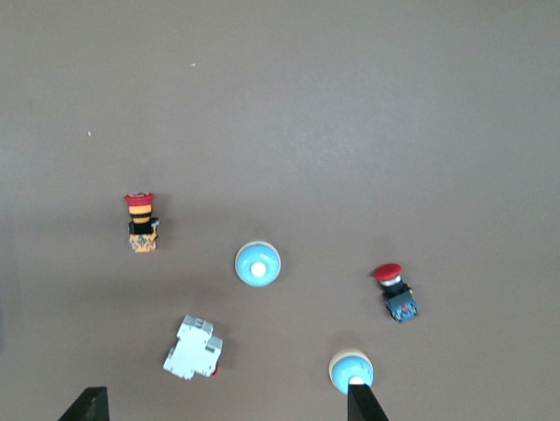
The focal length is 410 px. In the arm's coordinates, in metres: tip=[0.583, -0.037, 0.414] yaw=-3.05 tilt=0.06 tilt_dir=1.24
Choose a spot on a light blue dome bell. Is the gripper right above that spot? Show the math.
Light blue dome bell: at (257, 259)
Going straight down, the gripper lands at: (250, 237)
Gap right in the picture: about 0.011 m
Gap up in the picture: about -0.025 m
Picture right, in the arm's axes = (cos(yaw), sin(yaw)) = (cos(-3.05), sin(-3.05)) = (-0.996, -0.091)
Picture up, in the arm's axes = (-sin(yaw), cos(yaw)) = (0.091, -0.996)
Move = gap right * picture right + gap up * picture up = 0.011 * (-0.996, -0.091) + (-0.025) * (0.091, -0.996) = (-0.013, 0.024) m
New position = tip + move = (0.583, -0.037) + (-0.013, 0.024) = (0.570, -0.013) m
Length of the move = sqrt((-0.013)^2 + 0.024^2) = 0.027 m
Lined up (within 0.02 m)? 0.027 >= 0.02, so no
